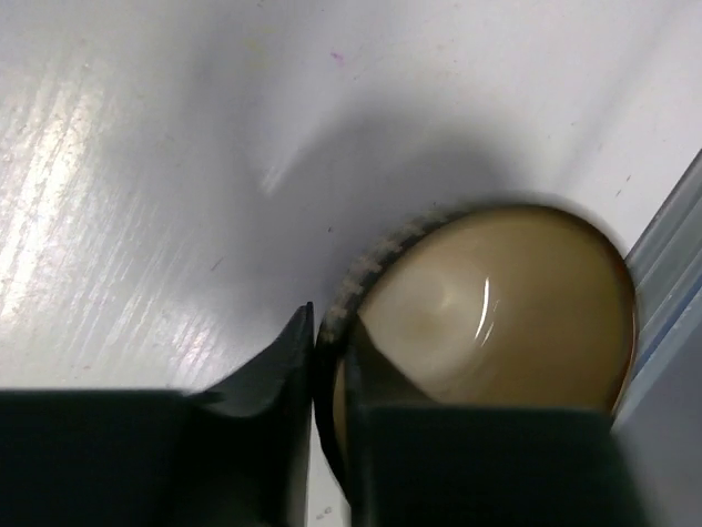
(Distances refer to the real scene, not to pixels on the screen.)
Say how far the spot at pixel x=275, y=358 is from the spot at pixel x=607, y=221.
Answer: Straight line: 18.8 centimetres.
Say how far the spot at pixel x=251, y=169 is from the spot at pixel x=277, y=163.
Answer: Straight line: 0.9 centimetres.
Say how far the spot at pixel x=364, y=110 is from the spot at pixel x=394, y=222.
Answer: Straight line: 4.4 centimetres.
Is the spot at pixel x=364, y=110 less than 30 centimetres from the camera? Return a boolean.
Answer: True
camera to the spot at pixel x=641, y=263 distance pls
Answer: Around 23.1 centimetres.
